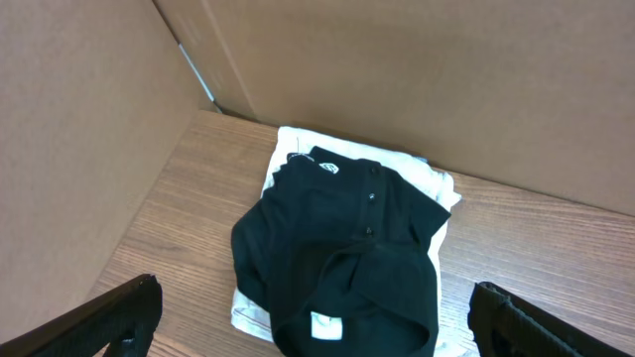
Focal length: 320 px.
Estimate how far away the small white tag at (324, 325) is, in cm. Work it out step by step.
True span ≈ 3.0 cm
Endpoints: (312, 325), (341, 325)
Span in pixels = 341 - 312 = 29 px
Distance from the camera = focal length · true span / span in pixels = 320 · 3.0 / 29 = 33.1 cm
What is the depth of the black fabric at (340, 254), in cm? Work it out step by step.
True span ≈ 23.2 cm
Endpoints: (232, 244), (430, 264)
Span in pixels = √((430 - 232)² + (264 - 244)²) = 199 px
Distance from the camera = focal length · true span / span in pixels = 320 · 23.2 / 199 = 37.3 cm
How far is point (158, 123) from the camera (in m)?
0.53
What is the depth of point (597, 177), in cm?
42.5
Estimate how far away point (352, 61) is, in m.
0.39
